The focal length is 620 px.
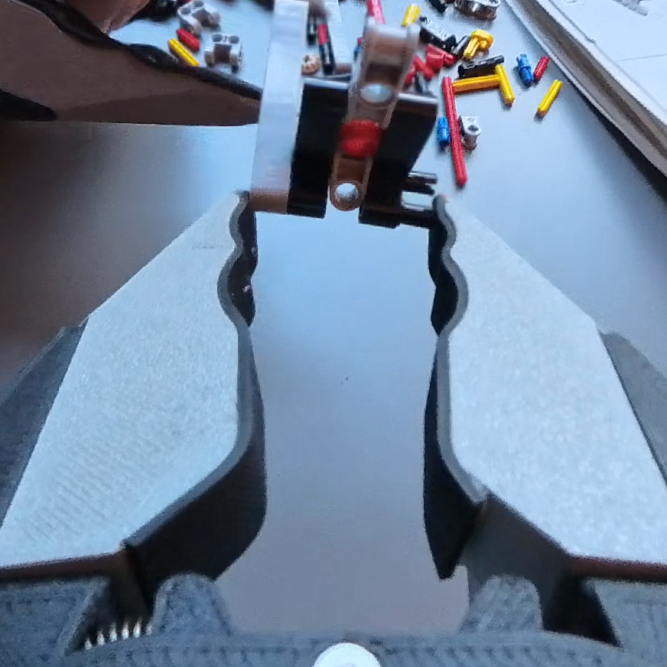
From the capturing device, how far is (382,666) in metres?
0.06

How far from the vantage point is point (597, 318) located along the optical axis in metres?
0.23

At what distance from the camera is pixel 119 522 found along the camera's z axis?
0.228 feet

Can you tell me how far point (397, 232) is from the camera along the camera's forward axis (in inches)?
9.63

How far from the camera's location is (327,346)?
0.22 meters

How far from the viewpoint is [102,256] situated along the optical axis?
9.30 inches

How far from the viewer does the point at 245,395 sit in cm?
8.4

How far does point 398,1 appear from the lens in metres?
0.31
